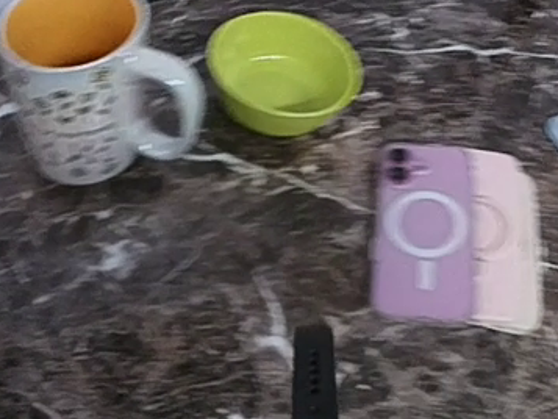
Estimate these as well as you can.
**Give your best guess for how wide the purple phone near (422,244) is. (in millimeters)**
70 mm

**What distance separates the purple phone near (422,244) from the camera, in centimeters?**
37.4 cm

